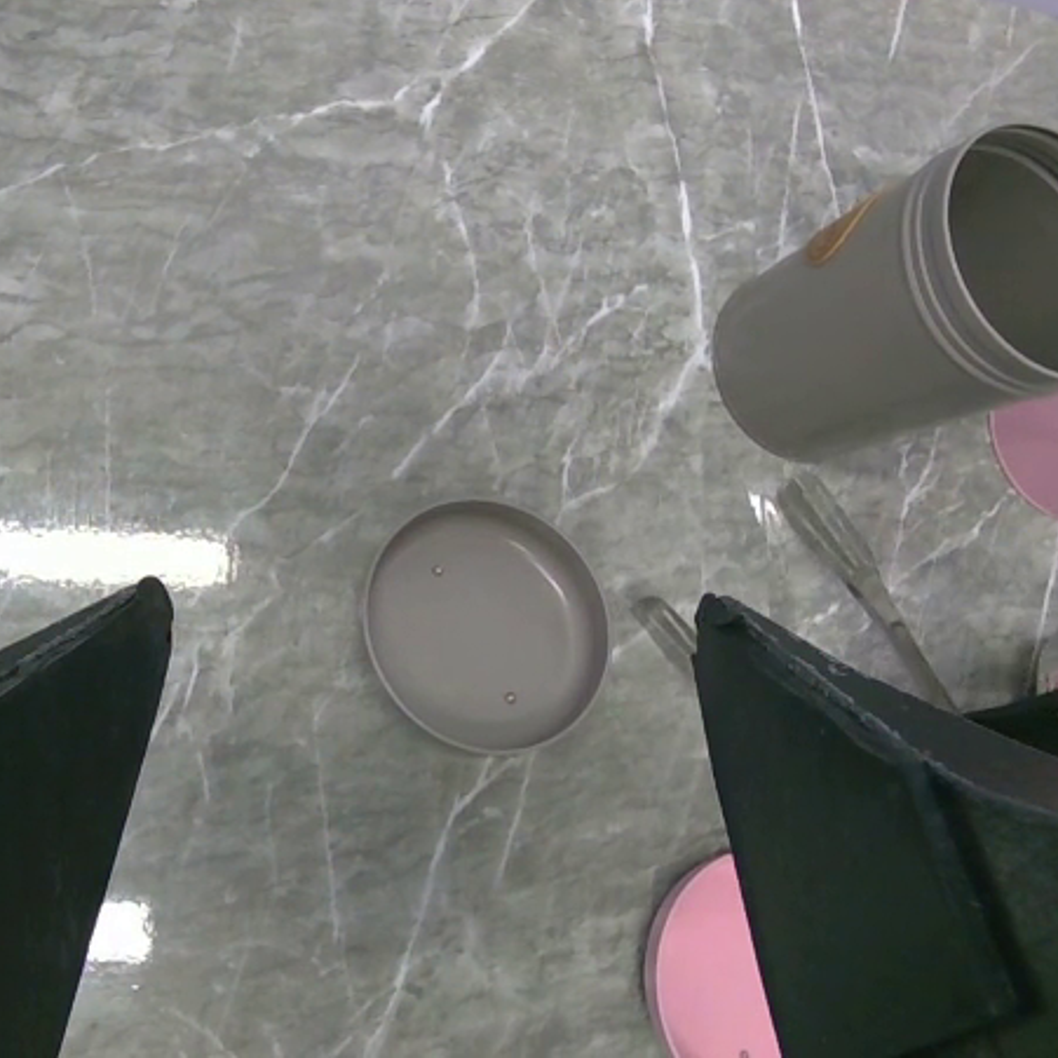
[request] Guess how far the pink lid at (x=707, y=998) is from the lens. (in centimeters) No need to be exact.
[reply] Around 41 centimeters.
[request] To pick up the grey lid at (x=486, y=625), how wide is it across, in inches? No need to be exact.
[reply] Just about 4 inches.
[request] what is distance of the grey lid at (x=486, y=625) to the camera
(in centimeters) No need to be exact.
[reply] 41 centimeters from the camera.
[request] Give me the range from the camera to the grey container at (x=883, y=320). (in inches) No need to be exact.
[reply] Estimated at 14 inches.
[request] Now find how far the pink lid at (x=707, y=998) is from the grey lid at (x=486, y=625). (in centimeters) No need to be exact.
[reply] They're about 20 centimeters apart.
